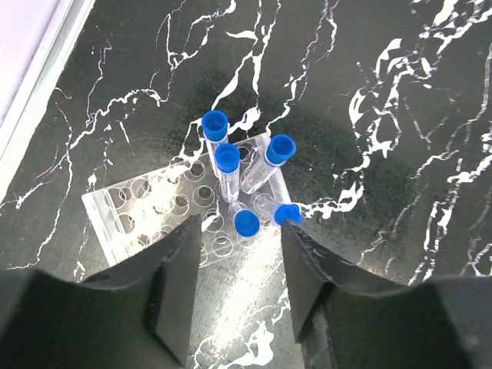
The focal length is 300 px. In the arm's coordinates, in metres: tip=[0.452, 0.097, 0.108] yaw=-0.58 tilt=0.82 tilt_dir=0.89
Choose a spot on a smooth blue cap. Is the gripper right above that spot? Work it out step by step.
Smooth blue cap: pixel (247, 222)
Spot straight below the gripper: (242, 224)
Gap right in the image ~ 0.003 m
Gap up in the image ~ 0.001 m
Image right, in the arm's axes = (cos(yaw), sin(yaw)) = (cos(-0.58), sin(-0.58)) = (0.836, -0.548)
Image up, in the arm's axes = (-sin(yaw), cos(yaw)) = (0.548, 0.836)
Move = gap right * image right + gap up * image up = 0.003 * (0.836, -0.548) + 0.001 * (0.548, 0.836) = (0.003, -0.001) m
New position = tip + move = (0.452, 0.097) + (0.003, -0.001) = (0.455, 0.096) m
Distance to move = sqrt(0.003**2 + (-0.001)**2) = 0.003 m
Lined up (within 0.02 m)? 0.003 < 0.02, so yes
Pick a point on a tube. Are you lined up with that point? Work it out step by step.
Tube: pixel (280, 149)
Spot straight below the gripper: (242, 224)
Gap right in the image ~ 0.020 m
Gap up in the image ~ 0.038 m
Image right, in the arm's axes = (cos(yaw), sin(yaw)) = (cos(-0.58), sin(-0.58)) = (0.836, -0.548)
Image up, in the arm's axes = (-sin(yaw), cos(yaw)) = (0.548, 0.836)
Move = gap right * image right + gap up * image up = 0.020 * (0.836, -0.548) + 0.038 * (0.548, 0.836) = (0.038, 0.021) m
New position = tip + move = (0.452, 0.097) + (0.038, 0.021) = (0.490, 0.118) m
Distance to move = sqrt(0.038**2 + 0.021**2) = 0.043 m
Lined up (within 0.02 m)? 0.043 >= 0.02, so no
